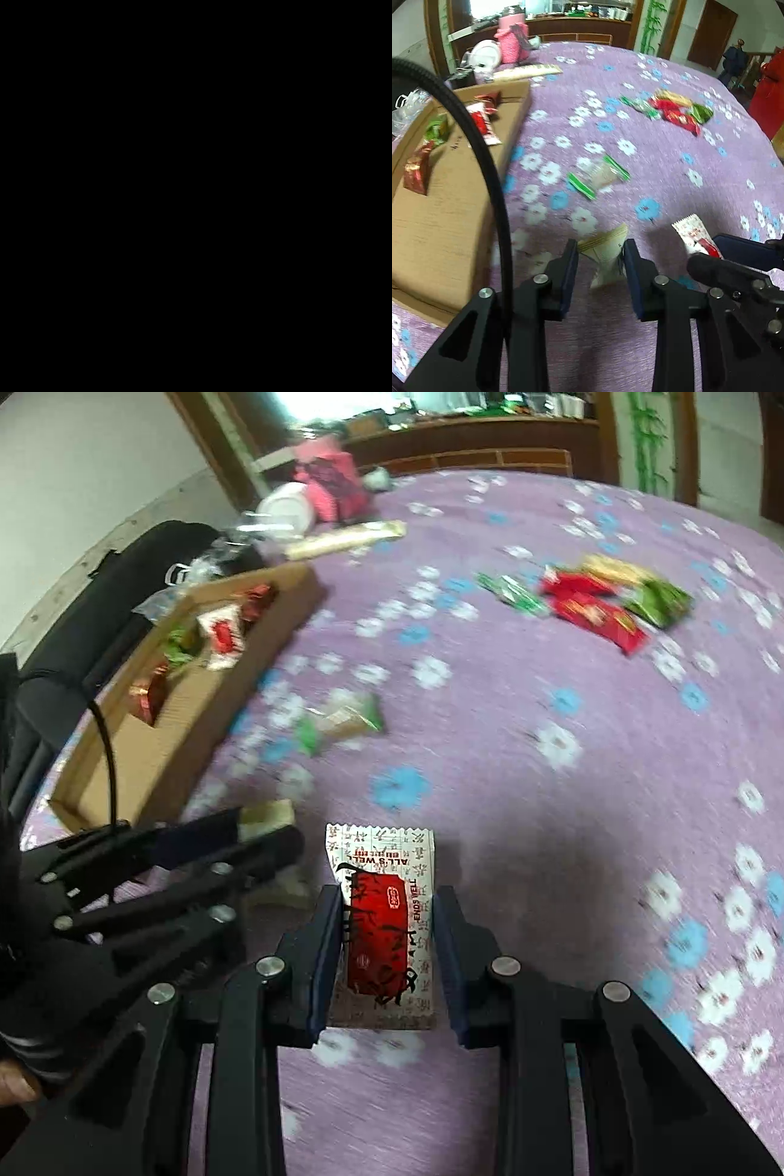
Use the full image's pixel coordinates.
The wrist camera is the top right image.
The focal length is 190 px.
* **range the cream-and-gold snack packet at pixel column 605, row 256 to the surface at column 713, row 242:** 8.0 centimeters
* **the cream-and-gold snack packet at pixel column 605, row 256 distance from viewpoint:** 11.8 centimeters
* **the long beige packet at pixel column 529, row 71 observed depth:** 30.5 centimeters
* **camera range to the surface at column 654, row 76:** 36.9 centimeters
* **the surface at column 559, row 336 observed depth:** 11.1 centimeters
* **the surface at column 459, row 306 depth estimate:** 11.2 centimeters
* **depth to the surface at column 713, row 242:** 11.0 centimeters
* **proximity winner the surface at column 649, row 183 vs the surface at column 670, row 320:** the surface at column 670, row 320
